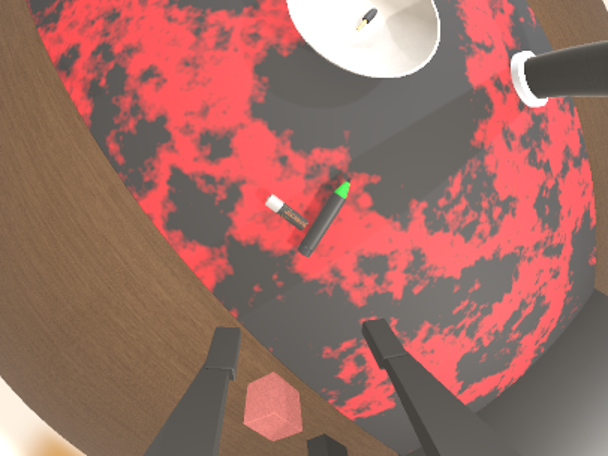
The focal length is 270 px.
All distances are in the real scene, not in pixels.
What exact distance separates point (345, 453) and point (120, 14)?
8.955 ft

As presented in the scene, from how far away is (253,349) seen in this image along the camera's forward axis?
1.41 metres

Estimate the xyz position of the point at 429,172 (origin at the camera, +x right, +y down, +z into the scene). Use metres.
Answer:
(0.155, -0.067, 0.305)

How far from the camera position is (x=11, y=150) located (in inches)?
36.15

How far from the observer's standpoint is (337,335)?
1.166ft

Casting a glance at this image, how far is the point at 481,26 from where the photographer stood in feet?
0.84

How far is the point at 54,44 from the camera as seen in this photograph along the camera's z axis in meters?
0.20

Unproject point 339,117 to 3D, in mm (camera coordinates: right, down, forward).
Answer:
(40, -121, 278)

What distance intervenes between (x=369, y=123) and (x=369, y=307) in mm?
233

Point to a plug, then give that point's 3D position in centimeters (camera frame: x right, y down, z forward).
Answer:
(367,18), at (7.8, -23.5, 23.6)

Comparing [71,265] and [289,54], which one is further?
[71,265]

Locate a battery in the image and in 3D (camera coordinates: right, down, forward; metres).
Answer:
(286,211), at (-0.018, -0.018, 0.287)

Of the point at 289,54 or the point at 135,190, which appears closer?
the point at 289,54

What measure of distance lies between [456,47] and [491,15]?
0.398ft

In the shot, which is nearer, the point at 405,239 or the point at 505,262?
the point at 405,239

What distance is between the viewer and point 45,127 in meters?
0.94

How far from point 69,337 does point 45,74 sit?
1.77 metres

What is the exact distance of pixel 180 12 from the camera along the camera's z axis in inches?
8.74

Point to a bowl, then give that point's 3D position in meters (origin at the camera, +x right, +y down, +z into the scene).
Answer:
[343,3], at (0.053, -0.260, 0.236)

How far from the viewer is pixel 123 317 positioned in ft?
4.22

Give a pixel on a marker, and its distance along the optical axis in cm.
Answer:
(324, 220), 29.0 cm
